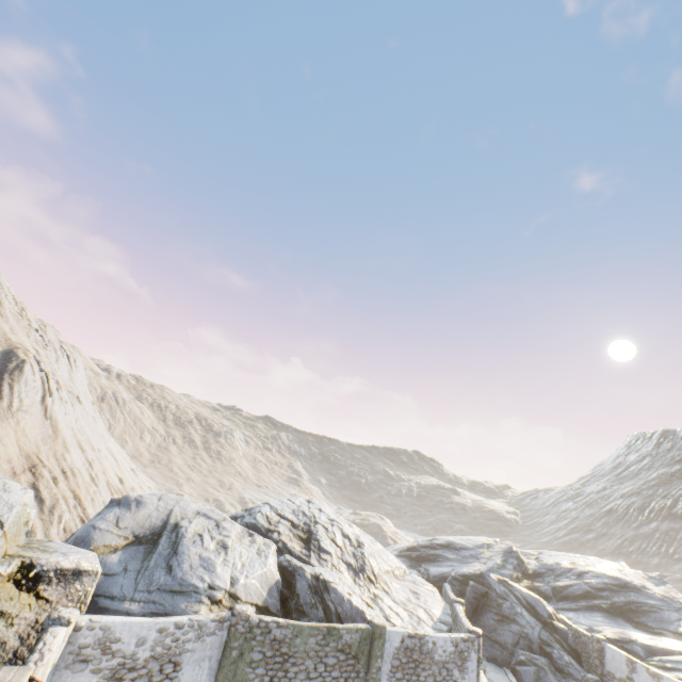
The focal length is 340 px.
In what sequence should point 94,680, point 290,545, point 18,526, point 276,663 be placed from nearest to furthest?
point 94,680 → point 18,526 → point 276,663 → point 290,545

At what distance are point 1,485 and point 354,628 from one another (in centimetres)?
1544

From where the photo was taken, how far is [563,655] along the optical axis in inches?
881

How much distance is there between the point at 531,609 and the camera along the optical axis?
2492 cm

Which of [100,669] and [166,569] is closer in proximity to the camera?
[100,669]

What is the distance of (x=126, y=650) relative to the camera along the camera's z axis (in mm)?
11062

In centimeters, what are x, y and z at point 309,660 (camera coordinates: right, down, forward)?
(-128, 1296, 1384)

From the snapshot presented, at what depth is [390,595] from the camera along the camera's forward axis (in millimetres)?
22453

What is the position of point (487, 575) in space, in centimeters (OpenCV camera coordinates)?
(1147, 1839, 2669)

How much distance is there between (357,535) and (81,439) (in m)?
30.1

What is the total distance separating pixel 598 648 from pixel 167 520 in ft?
89.5

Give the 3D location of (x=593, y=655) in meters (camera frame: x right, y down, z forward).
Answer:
(15.95, 19.93, 21.58)

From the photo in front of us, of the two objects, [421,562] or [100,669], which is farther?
[421,562]

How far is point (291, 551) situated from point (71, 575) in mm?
12502

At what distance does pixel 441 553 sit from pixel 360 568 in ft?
50.7

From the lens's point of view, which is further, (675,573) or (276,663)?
(675,573)

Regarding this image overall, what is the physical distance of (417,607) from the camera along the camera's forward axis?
876 inches

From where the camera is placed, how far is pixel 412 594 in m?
24.5

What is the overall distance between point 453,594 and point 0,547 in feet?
96.6

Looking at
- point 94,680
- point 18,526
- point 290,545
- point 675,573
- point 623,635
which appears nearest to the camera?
point 94,680

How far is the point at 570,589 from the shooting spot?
30375mm

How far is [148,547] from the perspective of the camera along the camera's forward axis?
52.0 feet

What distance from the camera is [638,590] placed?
3033 cm
